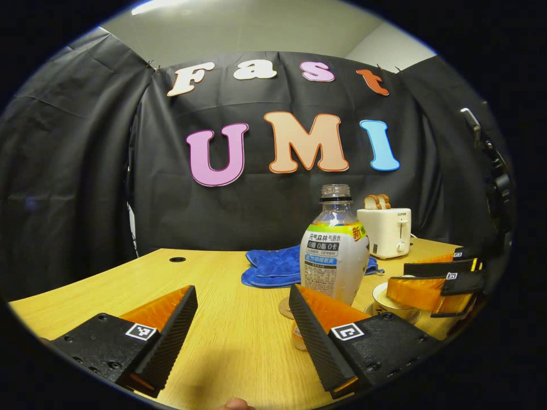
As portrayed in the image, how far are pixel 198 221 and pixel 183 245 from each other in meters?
0.137

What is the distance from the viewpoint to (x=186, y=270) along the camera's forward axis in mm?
417

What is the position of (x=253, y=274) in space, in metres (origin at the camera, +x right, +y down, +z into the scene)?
(-0.041, 0.183, 0.394)

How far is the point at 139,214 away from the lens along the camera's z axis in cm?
61.6

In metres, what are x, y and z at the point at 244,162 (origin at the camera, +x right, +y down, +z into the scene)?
(-0.115, -0.199, 0.712)

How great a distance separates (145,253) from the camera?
618 millimetres

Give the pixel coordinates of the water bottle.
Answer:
(334,256)

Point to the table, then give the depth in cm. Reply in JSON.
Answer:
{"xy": [222, 336], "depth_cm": 16.9}

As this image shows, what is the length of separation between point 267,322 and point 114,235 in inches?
29.23

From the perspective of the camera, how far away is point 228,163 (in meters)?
0.710

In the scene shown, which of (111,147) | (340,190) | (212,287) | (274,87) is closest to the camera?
(340,190)

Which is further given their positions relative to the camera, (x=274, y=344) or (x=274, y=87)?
(x=274, y=87)

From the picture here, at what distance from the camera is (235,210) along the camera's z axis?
0.707m

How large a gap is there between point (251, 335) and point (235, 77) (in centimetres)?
110.5

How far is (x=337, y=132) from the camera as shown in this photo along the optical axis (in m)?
0.755

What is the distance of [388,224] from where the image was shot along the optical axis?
46.7cm

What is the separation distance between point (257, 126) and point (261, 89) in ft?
0.852

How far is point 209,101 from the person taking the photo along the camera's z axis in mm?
711

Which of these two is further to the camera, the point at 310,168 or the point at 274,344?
the point at 310,168

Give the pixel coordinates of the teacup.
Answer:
(394, 306)
